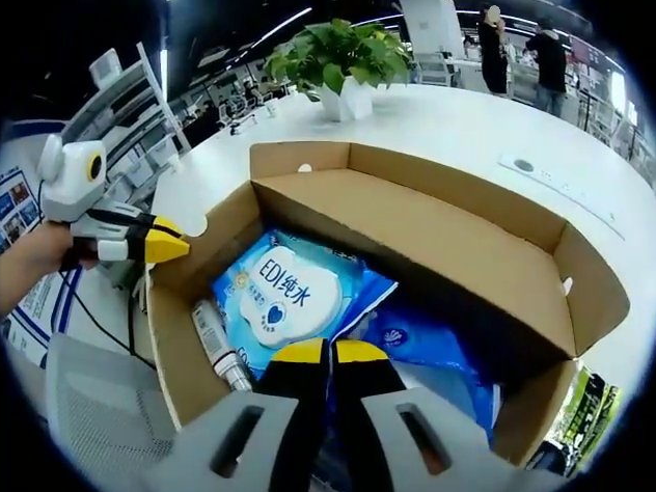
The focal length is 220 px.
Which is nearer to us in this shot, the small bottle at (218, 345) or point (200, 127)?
The small bottle at (218, 345)
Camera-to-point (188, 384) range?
0.103 meters
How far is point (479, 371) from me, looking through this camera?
0.084 meters
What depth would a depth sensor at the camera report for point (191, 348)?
0.147 meters
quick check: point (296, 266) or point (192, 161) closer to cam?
Point (296, 266)
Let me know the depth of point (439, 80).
2.020 meters
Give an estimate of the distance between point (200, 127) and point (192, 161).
1.830 meters
